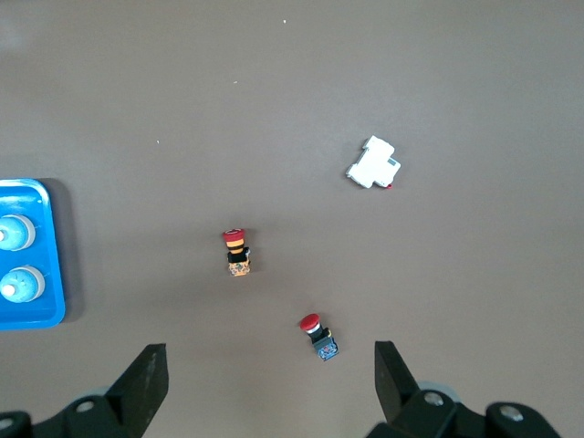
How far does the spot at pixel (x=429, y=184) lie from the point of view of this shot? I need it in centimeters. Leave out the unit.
61.1
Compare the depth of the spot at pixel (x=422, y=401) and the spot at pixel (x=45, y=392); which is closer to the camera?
spot at pixel (x=422, y=401)
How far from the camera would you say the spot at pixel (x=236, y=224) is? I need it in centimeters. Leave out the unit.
62.4
